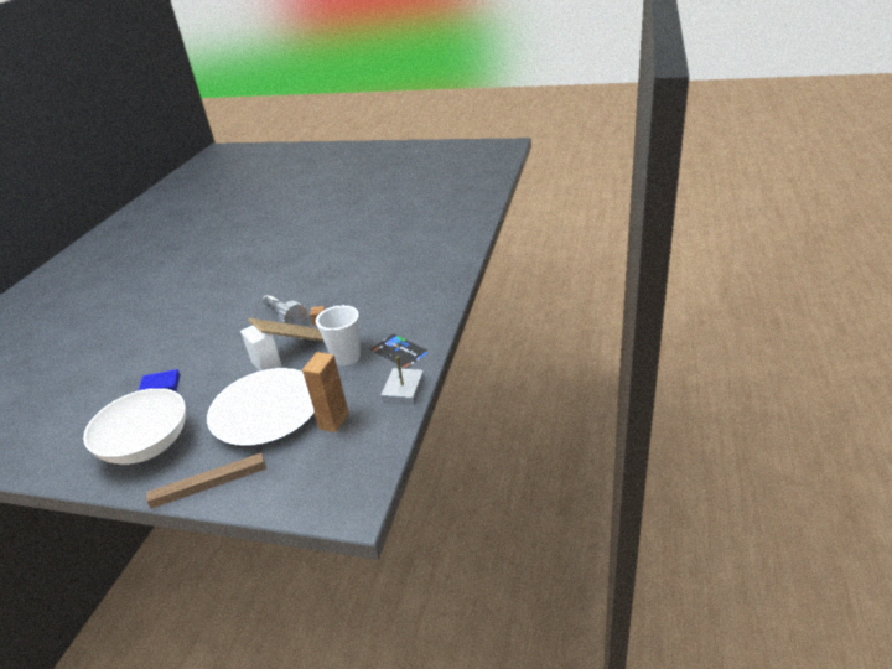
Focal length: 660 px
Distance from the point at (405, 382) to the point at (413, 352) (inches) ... 3.7
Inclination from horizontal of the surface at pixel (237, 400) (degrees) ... 24
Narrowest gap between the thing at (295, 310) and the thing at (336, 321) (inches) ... 4.2
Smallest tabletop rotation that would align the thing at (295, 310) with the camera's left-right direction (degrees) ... 45
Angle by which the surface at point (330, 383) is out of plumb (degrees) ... 0
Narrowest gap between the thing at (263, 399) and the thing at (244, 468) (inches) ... 0.6
